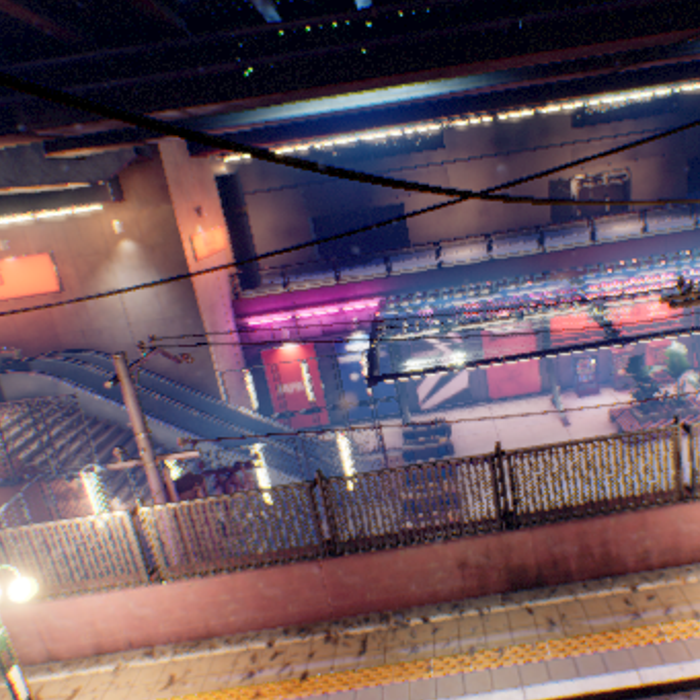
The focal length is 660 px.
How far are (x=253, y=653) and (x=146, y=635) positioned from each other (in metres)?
1.69

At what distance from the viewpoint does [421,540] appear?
914cm

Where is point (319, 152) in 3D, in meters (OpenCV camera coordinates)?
(-2.04, -15.14, 51.32)

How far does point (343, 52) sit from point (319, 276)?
30.0m

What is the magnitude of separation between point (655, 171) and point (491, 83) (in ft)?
120

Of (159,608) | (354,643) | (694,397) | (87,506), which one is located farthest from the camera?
(694,397)

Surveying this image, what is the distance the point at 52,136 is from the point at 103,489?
35.2ft

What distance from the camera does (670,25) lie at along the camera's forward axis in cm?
1214

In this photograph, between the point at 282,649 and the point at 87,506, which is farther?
the point at 87,506

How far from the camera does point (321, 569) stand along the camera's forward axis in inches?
372

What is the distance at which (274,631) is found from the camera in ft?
31.9

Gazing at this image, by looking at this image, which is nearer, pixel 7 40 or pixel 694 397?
pixel 7 40

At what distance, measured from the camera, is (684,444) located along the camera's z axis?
2443 cm

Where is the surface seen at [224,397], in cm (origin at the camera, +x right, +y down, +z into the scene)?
(-520, 205, 2949)

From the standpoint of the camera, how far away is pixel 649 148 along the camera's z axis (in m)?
47.9

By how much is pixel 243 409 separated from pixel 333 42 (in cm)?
1889

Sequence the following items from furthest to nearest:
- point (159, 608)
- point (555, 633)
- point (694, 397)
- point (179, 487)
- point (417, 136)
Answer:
point (417, 136), point (694, 397), point (179, 487), point (159, 608), point (555, 633)

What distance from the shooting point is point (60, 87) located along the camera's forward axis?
13691 millimetres

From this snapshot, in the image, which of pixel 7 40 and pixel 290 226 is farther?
pixel 290 226

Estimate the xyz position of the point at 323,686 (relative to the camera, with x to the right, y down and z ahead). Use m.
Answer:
(-0.29, 4.29, 8.48)

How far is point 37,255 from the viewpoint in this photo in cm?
2820

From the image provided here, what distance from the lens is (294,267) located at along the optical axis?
2010 inches

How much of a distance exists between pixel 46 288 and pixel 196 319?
5950mm
